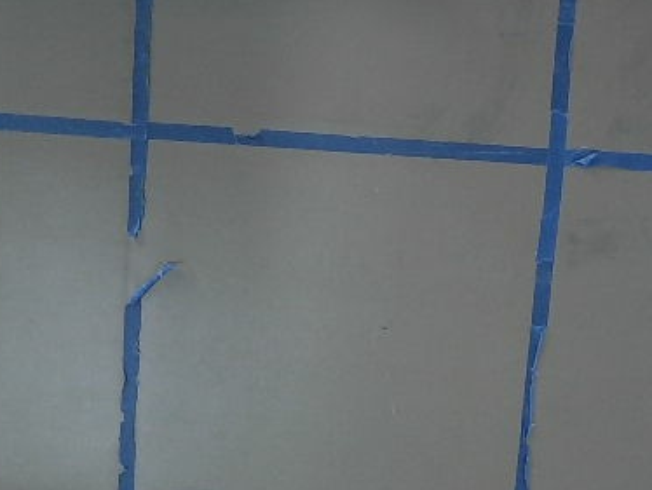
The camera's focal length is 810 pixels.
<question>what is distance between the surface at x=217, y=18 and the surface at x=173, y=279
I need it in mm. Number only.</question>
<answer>155</answer>
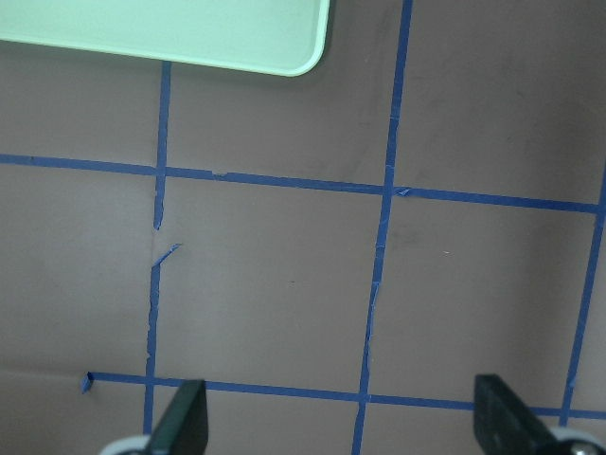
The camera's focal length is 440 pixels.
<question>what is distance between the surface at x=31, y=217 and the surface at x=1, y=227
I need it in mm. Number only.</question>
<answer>36</answer>
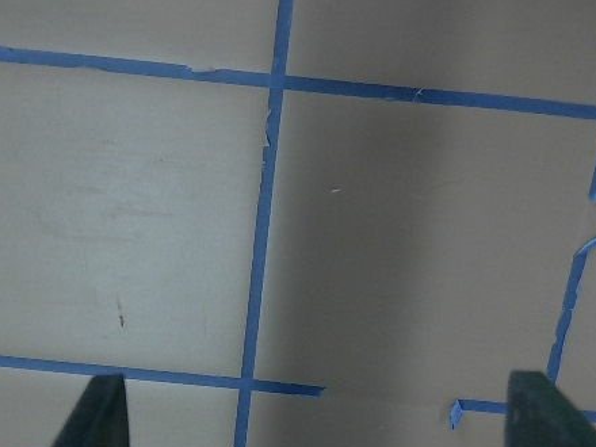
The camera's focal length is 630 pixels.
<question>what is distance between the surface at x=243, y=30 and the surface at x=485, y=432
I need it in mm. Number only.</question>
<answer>365</answer>
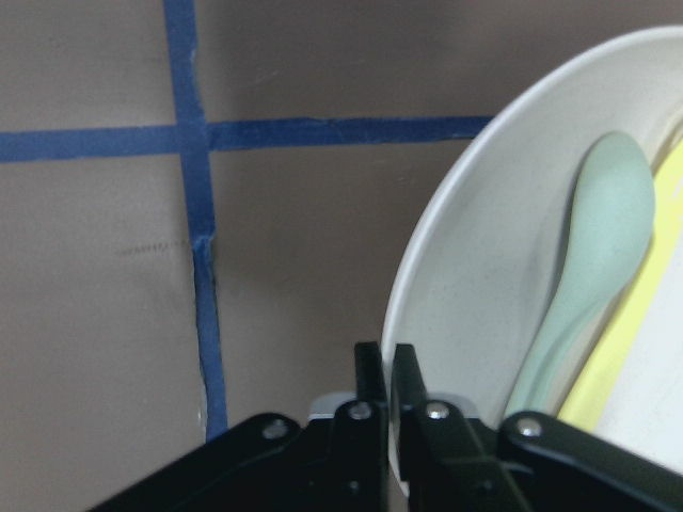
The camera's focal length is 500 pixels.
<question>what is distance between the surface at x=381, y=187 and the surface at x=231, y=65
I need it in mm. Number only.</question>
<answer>72</answer>
